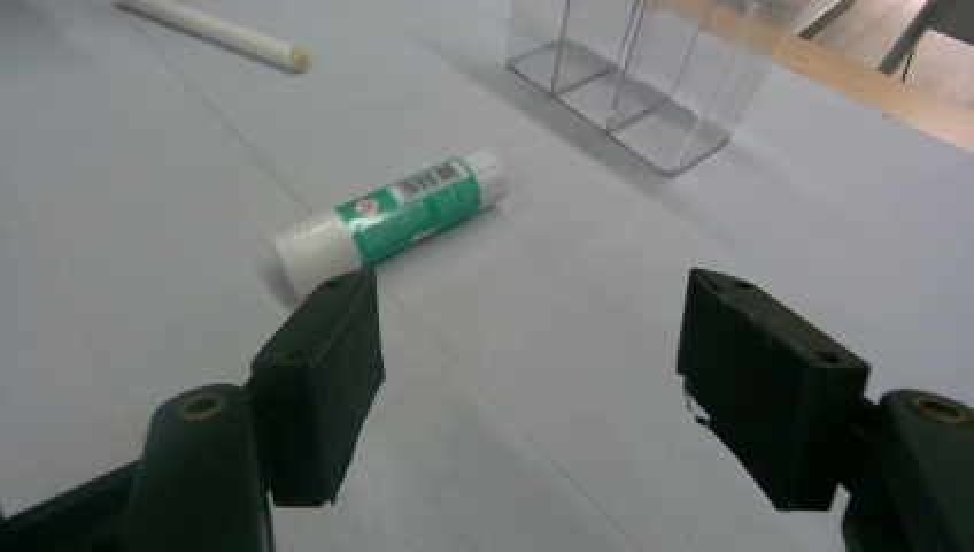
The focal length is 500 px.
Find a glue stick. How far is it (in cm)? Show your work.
Pixel: (391, 217)
Edges: (277, 271), (502, 168)
Size in the image = √((502 − 277)² + (271 − 168)²) = 247 px
Real size ≈ 9.8 cm
Depth = focal length × real size ÷ size in the image = 500 × 9.8 ÷ 247 = 19.8 cm
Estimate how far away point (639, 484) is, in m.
0.16
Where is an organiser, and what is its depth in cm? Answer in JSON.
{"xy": [644, 79], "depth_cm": 23.6}
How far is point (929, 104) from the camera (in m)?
0.34
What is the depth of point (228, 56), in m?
0.29
